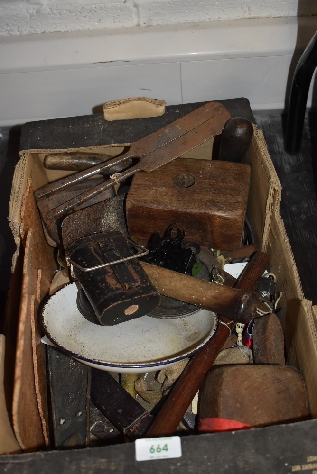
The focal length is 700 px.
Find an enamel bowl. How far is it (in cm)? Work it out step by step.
Position in the image: (124, 337)
Edges: (43, 327), (207, 342)
Apparent size = √((207 - 43)² + (342 - 327)²) = 165 px
Physical size ≈ 19.9 cm
Distance from the camera = focal length × physical size / apparent size = 700 × 19.9 / 165 = 84.4 cm
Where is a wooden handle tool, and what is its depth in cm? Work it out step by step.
Position in the image: (202, 360)
Edges: (156, 436), (265, 254)
Apparent size = √((265 - 156)² + (436 - 254)²) = 212 px
Physical size ≈ 24.4 cm
Distance from the camera = focal length × physical size / apparent size = 700 × 24.4 / 212 = 80.6 cm
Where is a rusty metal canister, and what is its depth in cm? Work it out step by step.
Position in the image: (112, 278)
Edges: (82, 238), (140, 315)
Apparent size = √((140 - 82)² + (315 - 238)²) = 96 px
Physical size ≈ 11.1 cm
Distance from the camera = focal length × physical size / apparent size = 700 × 11.1 / 96 = 80.9 cm
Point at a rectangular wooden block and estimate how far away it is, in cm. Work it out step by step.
Position in the image: (191, 201)
Edges: (126, 202), (246, 200)
Apparent size = √((246 - 126)² + (202 - 200)²) = 120 px
Physical size ≈ 15.8 cm
Distance from the camera = focal length × physical size / apparent size = 700 × 15.8 / 120 = 92.2 cm
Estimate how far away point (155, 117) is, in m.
1.006
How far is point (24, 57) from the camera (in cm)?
111.4
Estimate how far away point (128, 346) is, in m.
0.847
